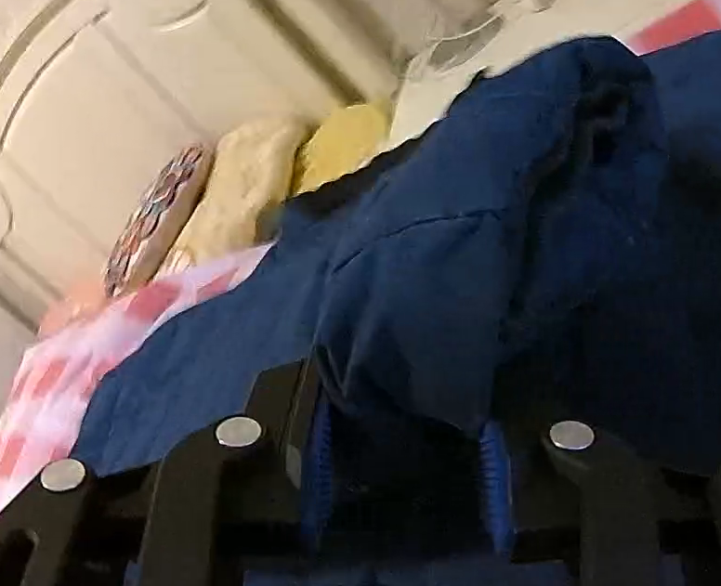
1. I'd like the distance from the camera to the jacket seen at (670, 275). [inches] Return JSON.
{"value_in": 6.6}
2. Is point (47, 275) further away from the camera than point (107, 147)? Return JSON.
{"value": true}
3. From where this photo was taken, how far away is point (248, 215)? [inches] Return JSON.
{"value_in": 39.0}
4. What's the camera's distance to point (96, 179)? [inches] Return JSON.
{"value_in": 57.0}
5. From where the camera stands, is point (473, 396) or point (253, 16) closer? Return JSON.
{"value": "point (473, 396)"}
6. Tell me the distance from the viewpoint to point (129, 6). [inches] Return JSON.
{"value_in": 40.9}
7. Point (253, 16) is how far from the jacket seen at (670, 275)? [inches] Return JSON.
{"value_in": 41.6}
